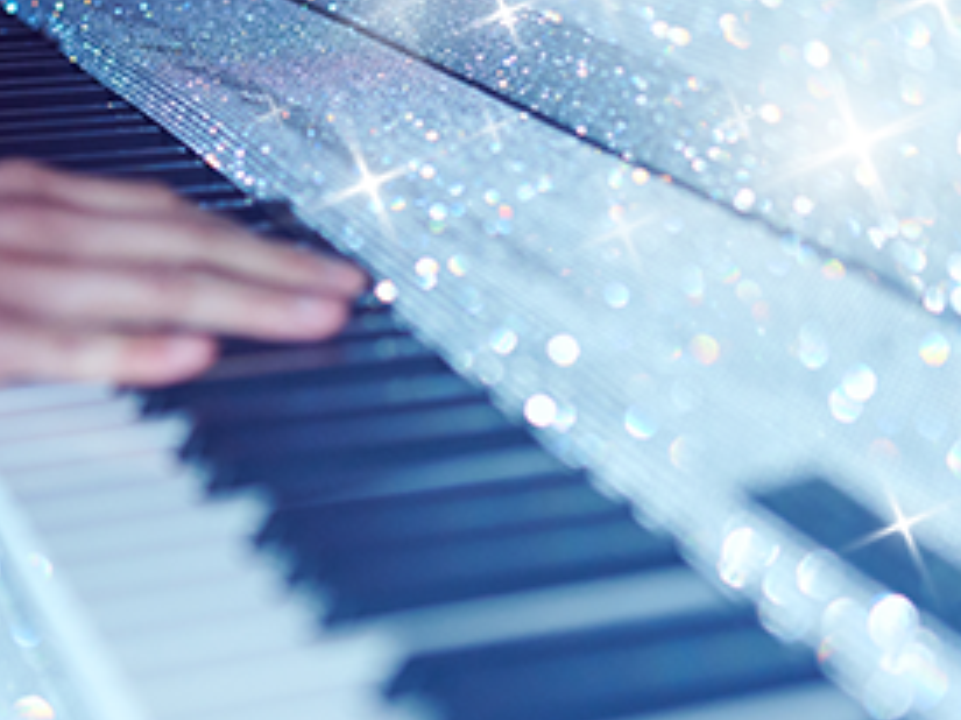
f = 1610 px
**Question:** I need to know if pixel column 172, row 498 is closer than 20 cm to the camera. (yes/no)
**Answer:** no

**Question:** the camera and pixel column 690, row 232 more than 27 cm apart? (yes/no)
**Answer:** yes

**Question:** which one closer to camera, the black piano key at column 595, row 679 or pixel column 200, row 484?
**Answer:** the black piano key at column 595, row 679

